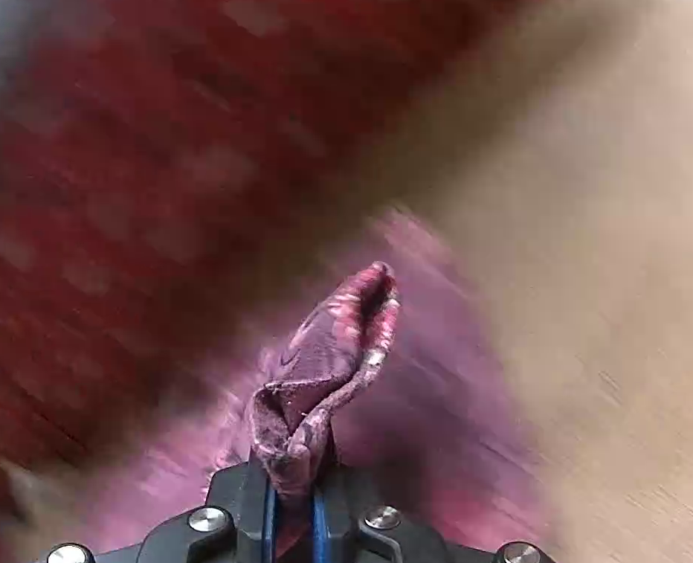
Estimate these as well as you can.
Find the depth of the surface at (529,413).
about 5.3 inches

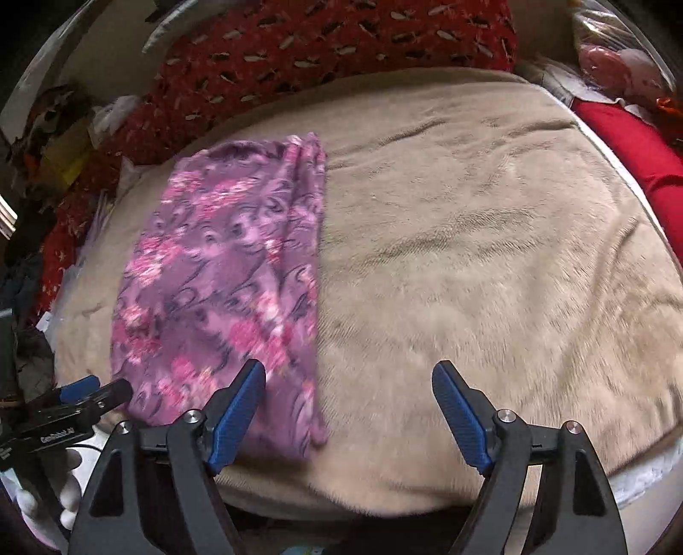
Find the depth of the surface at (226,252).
about 5.9 inches

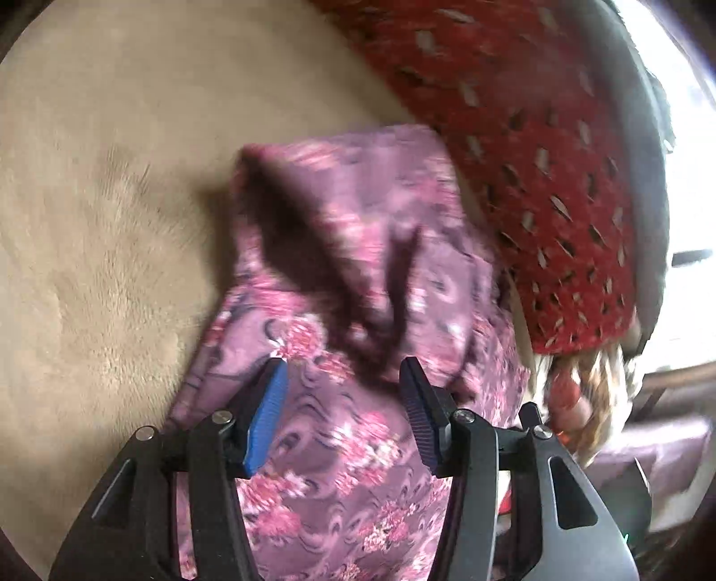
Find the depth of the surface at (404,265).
about 5.5 inches

